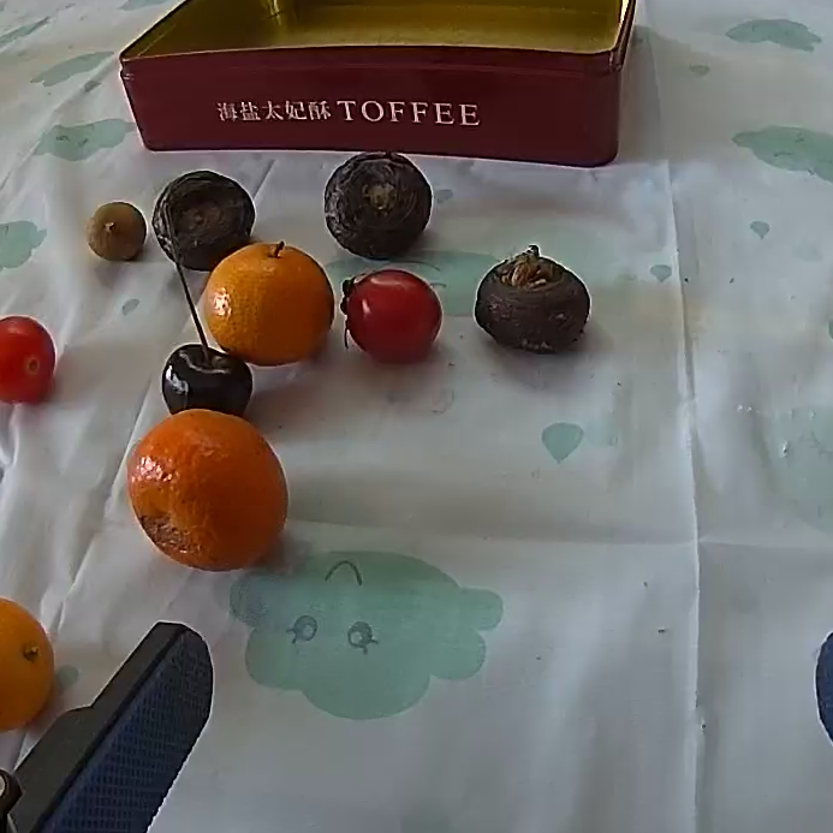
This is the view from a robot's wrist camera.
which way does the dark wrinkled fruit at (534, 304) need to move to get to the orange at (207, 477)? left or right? Left.
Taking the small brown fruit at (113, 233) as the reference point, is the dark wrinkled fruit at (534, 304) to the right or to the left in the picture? Right.
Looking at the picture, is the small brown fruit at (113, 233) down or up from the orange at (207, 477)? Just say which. Up.
